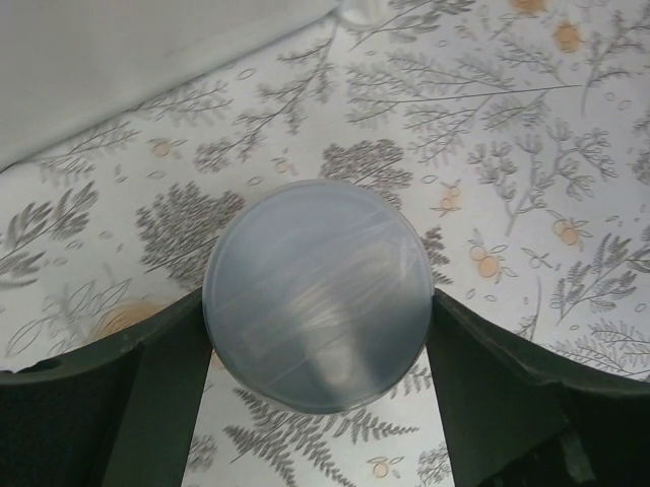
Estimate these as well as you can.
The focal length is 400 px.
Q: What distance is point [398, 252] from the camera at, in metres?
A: 0.128 metres
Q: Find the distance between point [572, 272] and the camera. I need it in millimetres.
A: 235 millimetres
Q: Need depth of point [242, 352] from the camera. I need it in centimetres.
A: 12.3 centimetres
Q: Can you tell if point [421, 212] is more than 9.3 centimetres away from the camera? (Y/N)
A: Y
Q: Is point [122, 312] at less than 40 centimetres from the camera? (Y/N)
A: Y
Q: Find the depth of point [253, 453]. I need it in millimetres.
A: 195 millimetres
